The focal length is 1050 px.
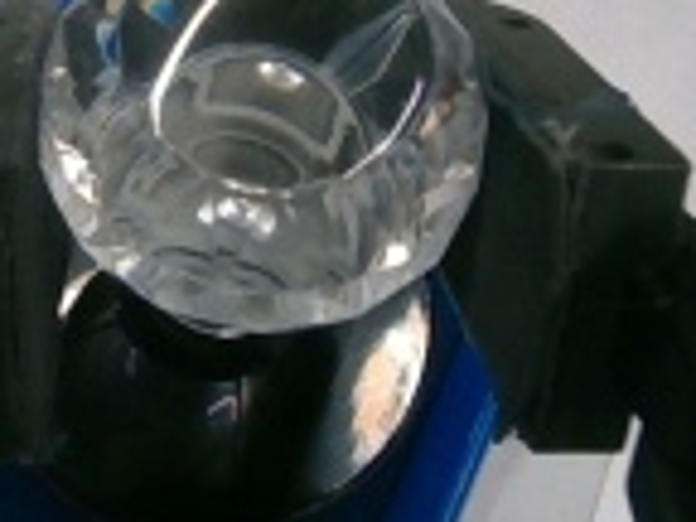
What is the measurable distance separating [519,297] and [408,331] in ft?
0.12

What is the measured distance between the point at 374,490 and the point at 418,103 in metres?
0.06

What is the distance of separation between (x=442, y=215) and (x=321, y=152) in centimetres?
1.1

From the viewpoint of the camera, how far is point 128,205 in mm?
78

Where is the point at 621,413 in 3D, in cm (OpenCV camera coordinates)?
(2.1, 1.2, 8.8)

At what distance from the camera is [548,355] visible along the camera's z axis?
3.29 inches

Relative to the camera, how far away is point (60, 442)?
0.11 metres

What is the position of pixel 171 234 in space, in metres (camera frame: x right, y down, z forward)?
(-0.013, -0.002, 0.079)

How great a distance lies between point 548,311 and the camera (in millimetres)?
82

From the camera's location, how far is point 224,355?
0.342 feet

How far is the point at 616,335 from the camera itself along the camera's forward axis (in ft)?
0.28

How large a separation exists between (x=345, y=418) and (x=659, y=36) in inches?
4.17

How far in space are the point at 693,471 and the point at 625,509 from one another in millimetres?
83

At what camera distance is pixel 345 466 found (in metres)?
0.12

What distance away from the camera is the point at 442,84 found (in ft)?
0.28

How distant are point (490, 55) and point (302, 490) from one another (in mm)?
52

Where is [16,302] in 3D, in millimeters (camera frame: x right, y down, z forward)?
(-25, 3, 77)

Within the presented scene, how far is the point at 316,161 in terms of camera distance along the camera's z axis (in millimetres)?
83
